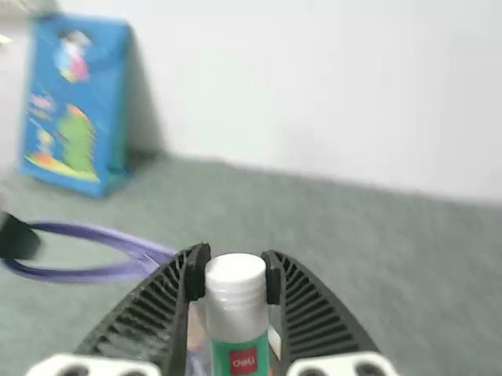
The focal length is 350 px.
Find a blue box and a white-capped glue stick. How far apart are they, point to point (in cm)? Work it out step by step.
Blue box: pixel (75, 106), depth ≈ 56.1 cm
White-capped glue stick: pixel (235, 301), depth ≈ 11.3 cm
Difference in the image plane ≈ 32.7 cm
Depth difference = 56.1 − 11.3 = 44.8 cm
Straight-line distance = √(difference in the image plane² + depth difference²) = √(32.7² + 44.8²) = 55.5 cm
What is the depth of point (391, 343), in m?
0.334
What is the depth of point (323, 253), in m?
0.430
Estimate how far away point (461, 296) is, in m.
0.368
